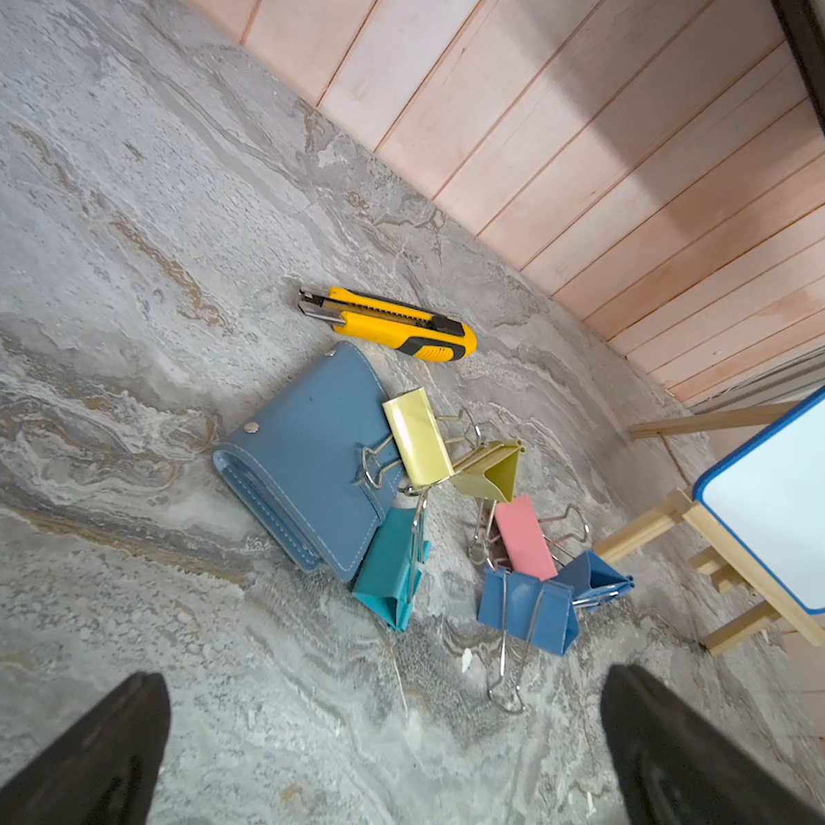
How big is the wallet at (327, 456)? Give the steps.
True size ~ 7.7 cm
Opposite edges: (276, 397), (382, 520)
Size in pixels = sqrt((382 - 276)**2 + (520 - 397)**2) = 162 px
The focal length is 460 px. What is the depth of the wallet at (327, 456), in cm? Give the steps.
Distance from the camera = focal length * true size / size in pixels = 460 * 7.7 / 162 = 21.9 cm
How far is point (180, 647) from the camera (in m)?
0.170
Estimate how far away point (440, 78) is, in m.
0.396
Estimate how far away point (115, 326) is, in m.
0.200
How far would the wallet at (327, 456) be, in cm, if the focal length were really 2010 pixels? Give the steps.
Distance from the camera = focal length * true size / size in pixels = 2010 * 7.7 / 162 = 95.5 cm
